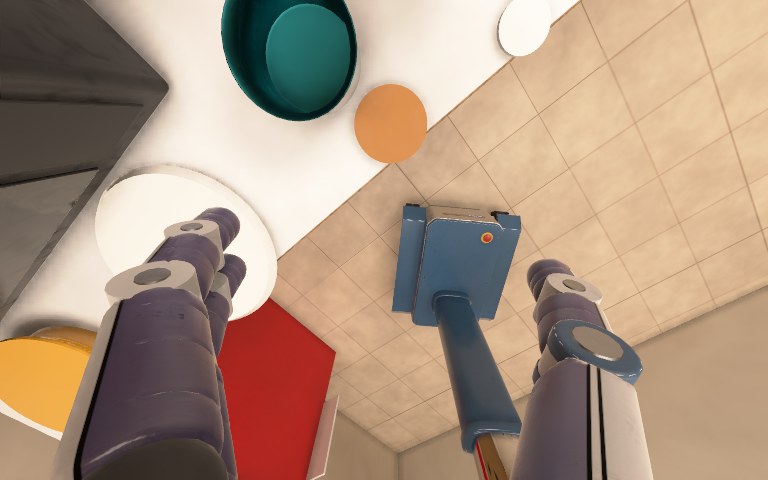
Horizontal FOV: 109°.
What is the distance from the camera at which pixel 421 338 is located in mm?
1726

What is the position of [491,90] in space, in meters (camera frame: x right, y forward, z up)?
(0.450, 1.146, 0.626)

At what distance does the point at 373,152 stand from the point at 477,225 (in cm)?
83.2

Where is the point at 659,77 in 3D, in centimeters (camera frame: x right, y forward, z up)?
(111.9, 111.2, 66.0)

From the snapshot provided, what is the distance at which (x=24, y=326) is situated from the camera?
21.89 inches

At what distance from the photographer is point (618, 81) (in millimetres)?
1121

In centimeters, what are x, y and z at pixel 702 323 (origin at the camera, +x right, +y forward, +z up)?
(182.3, 156.6, -47.8)

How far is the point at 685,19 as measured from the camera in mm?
1032

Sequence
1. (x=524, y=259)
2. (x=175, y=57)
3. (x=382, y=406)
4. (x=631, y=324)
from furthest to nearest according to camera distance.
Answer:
(x=382, y=406) → (x=631, y=324) → (x=524, y=259) → (x=175, y=57)

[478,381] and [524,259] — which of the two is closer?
[478,381]

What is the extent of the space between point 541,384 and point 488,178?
135.4 cm

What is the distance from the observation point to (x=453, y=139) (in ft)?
4.034

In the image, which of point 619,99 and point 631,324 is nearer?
point 619,99

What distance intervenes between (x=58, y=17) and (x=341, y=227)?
1164 millimetres

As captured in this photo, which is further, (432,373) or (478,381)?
(432,373)

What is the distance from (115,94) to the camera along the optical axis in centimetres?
30.1

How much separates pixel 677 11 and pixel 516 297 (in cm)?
135.1

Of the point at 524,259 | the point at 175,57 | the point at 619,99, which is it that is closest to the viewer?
the point at 175,57

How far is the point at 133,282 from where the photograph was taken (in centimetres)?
6.5

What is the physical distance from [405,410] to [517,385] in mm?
815

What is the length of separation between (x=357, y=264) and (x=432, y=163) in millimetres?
661

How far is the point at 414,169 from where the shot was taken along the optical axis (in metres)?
1.289

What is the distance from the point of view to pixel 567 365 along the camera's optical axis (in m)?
0.067
